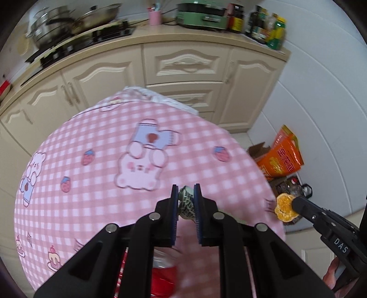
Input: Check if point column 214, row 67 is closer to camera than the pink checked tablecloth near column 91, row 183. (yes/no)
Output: no
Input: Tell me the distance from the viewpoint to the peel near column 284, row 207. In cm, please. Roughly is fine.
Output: 14 cm
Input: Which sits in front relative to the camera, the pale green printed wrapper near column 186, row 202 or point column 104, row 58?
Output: the pale green printed wrapper near column 186, row 202
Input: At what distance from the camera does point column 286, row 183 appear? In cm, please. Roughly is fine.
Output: 70 cm
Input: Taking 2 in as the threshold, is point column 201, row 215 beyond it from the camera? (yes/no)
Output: yes
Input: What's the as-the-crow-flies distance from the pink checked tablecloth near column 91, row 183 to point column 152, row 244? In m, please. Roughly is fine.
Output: 0.18 m
